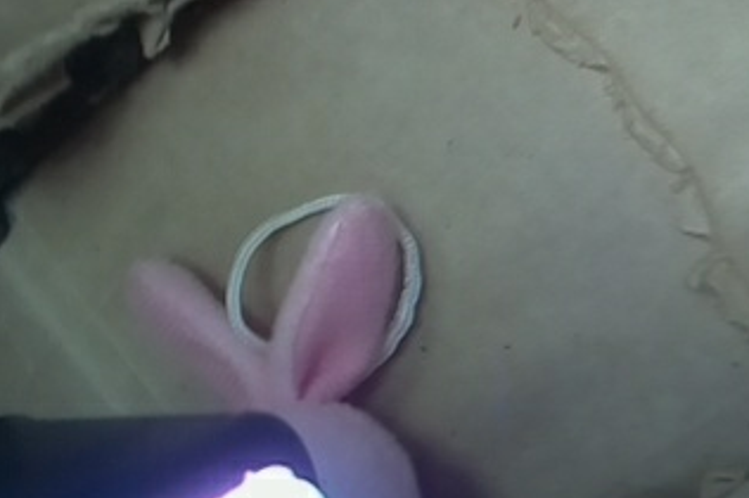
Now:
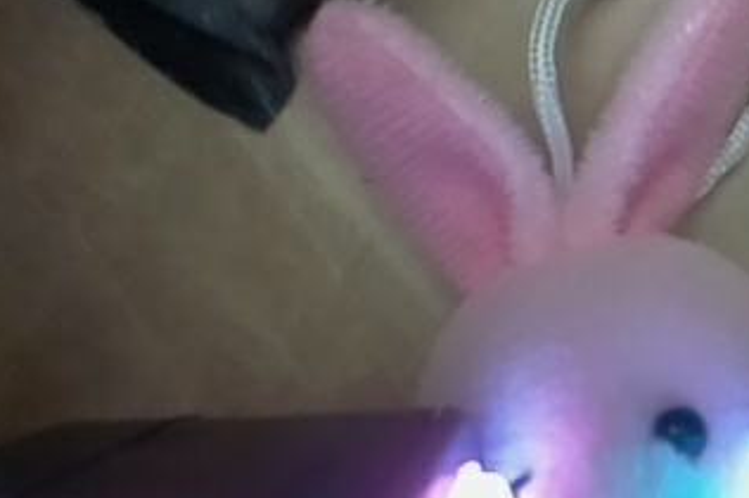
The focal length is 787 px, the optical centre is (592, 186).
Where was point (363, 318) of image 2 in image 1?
[45, 398]
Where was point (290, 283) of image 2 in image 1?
out of view
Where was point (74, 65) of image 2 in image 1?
out of view
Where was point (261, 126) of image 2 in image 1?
out of view
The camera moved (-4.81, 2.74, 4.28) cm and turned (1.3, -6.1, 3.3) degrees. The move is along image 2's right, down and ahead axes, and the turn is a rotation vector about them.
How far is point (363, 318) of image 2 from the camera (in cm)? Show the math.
Match in image 1: (45, 398)
Lens distortion: too large to triangulate
Depth ~ 8.7 cm
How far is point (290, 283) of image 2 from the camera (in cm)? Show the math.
Match in image 1: out of view, so can't triangulate
Depth ~ 8.5 cm
